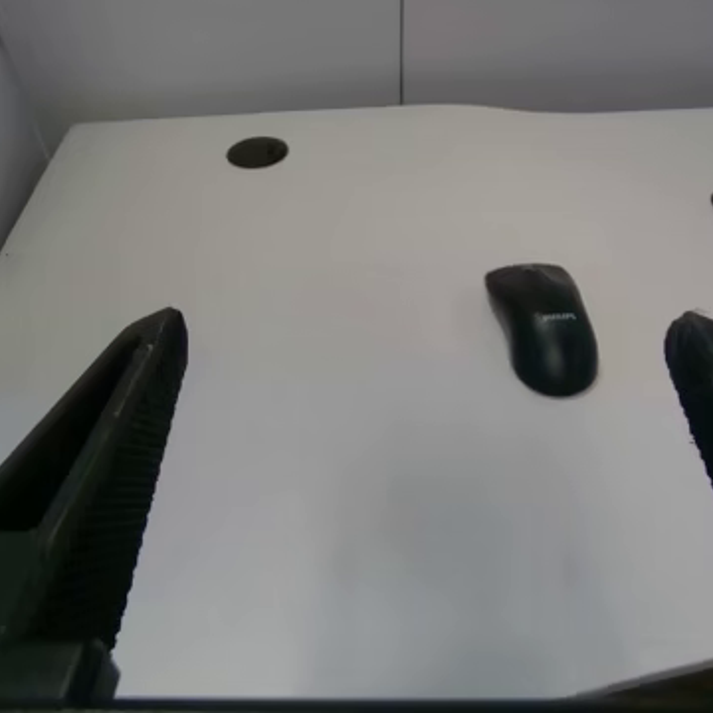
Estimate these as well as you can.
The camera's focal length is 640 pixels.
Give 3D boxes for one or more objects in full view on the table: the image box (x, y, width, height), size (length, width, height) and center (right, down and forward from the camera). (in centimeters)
1. black computer mouse: [485, 263, 113, 133]; [9.2, 5.0, 3.4]; [12.0, -1.8, 41.4] cm

